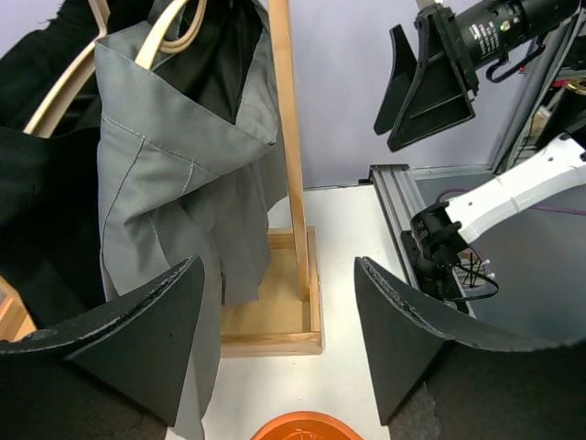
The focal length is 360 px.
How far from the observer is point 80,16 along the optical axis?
0.381 m

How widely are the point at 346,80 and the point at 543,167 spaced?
15.34 inches

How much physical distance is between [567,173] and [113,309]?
58.8 cm

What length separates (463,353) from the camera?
5.7 cm

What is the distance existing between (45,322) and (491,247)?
29.05 inches

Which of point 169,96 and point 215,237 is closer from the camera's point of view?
point 169,96

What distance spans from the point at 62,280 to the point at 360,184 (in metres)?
0.718

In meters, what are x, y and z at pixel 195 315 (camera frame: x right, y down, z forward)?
(-0.037, 0.036, 0.140)

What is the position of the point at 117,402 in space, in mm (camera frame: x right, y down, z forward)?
(-38, 39, 78)

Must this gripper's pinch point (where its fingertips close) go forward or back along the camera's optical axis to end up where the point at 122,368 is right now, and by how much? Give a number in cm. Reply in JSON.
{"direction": "back", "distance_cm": 6.9}

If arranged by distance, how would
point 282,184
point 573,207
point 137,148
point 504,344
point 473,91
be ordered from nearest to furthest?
point 504,344 < point 137,148 < point 473,91 < point 282,184 < point 573,207

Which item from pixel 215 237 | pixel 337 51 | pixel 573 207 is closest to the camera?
pixel 215 237

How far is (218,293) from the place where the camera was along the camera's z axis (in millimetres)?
404

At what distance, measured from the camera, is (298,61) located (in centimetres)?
69.4

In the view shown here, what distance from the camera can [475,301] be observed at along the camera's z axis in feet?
2.096

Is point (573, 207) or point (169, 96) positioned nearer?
point (169, 96)

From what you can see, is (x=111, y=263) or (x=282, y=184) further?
(x=282, y=184)

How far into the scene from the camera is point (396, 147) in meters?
0.354

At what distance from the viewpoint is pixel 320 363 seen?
1.903ft

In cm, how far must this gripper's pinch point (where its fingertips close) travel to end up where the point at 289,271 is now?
55.5

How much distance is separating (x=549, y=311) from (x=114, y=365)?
0.734 meters

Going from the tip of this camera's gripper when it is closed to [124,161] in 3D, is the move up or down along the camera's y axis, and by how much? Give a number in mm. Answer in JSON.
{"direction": "up", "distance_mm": 57}

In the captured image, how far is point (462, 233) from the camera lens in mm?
555

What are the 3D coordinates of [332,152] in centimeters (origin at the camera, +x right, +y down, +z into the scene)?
(10.0, -17.1, 86.3)

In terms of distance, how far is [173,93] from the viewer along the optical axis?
237 millimetres

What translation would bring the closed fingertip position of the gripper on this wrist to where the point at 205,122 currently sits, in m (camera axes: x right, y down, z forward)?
(-0.057, -0.090, 0.110)

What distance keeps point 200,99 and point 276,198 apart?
0.300 m
